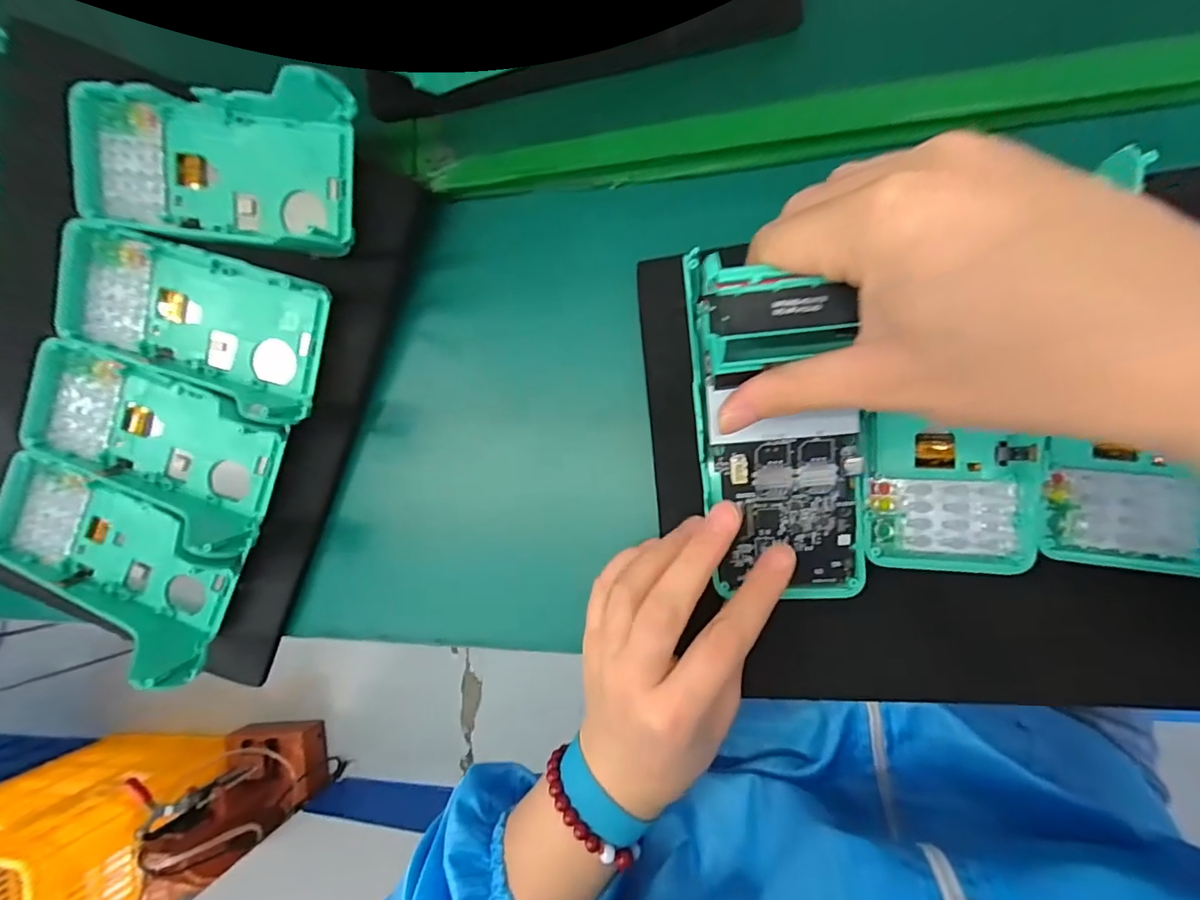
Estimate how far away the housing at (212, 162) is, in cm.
28.2
